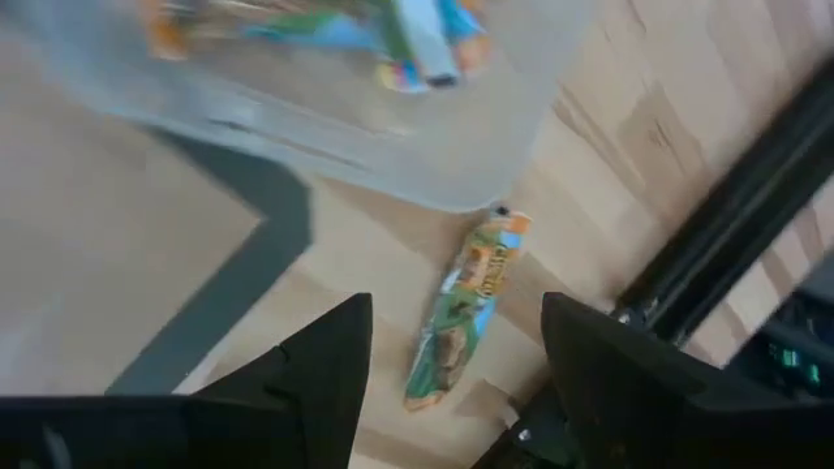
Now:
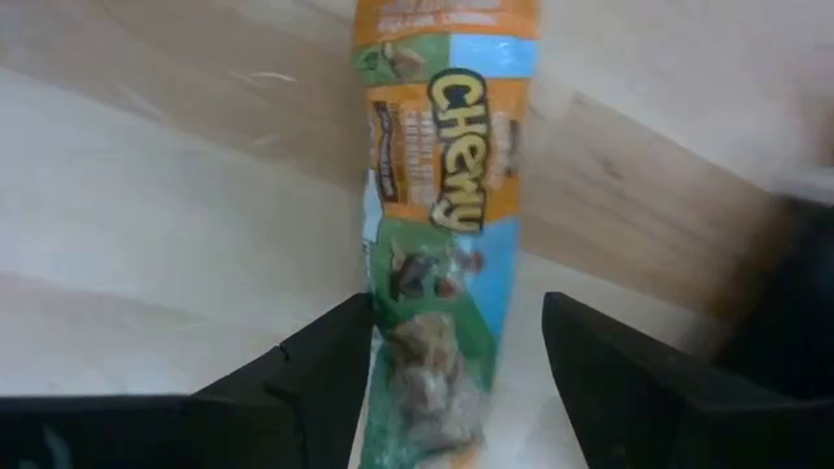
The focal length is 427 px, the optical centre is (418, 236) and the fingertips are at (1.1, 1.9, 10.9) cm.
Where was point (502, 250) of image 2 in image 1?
[494, 306]
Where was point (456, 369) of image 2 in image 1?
[462, 351]
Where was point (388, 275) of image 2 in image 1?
[449, 308]
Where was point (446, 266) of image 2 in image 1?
[470, 308]
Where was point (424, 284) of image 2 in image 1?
[460, 313]
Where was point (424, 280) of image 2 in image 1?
[460, 312]
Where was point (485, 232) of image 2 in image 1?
[489, 298]
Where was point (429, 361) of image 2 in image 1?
[454, 345]
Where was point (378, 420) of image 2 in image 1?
[421, 370]
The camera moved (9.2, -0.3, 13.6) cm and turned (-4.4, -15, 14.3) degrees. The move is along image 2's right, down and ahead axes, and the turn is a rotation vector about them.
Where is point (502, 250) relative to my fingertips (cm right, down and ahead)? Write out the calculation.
Same point in image 1: (494, 306)
Lens distortion: small
Without the rotation = (494, 306) rotated by (4.4, 15, -14.3) degrees = (628, 240)
Disparity in x = 628 - 502 = 126 px
Pixels from centre = 628 - 418 = 210 px
Depth = (focal length * move right - pixels from centre * move ahead) / disparity = (427 * 9.2 - 210 * 13.6) / 126 = (3928.4 - 2856) / 126 = 1072.4 / 126 = 8.5 cm
Right of the camera = (x - centre x) * depth / focal length = (502 - 418) * 8.5 / 427 = 1.7 cm
Down from the camera = (y - centre y) * depth / focal length = (250 - 236) * 8.5 / 427 = 0.3 cm
From the fingertips = (right, down, depth) - fingertips = (1.7, 0.3, 8.5) - (1.1, 1.9, 10.9) = (0.6, -1.6, -2.4) cm
Would closing now pinch that exact spot? no
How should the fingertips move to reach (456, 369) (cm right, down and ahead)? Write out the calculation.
Same point in image 1: (462, 351)
Lens distortion: small
Without the rotation = (462, 351) rotated by (4.4, 15, -14.3) degrees = (603, 294)
Disparity in x = 603 - 456 = 147 px
Pixels from centre = 603 - 418 = 185 px
Depth = (focal length * move right - pixels from centre * move ahead) / disparity = (427 * 9.2 - 185 * 13.6) / 147 = (3928.4 - 2516) / 147 = 1412.4 / 147 = 9.6 cm
Right of the camera = (x - centre x) * depth / focal length = (456 - 418) * 9.6 / 427 = 0.9 cm
Down from the camera = (y - centre y) * depth / focal length = (369 - 236) * 9.6 / 427 = 3.0 cm
From the fingertips = (right, down, depth) - fingertips = (0.9, 3.0, 9.6) - (1.1, 1.9, 10.9) = (-0.2, 1.1, -1.3) cm
Would closing now pinch that exact spot? yes
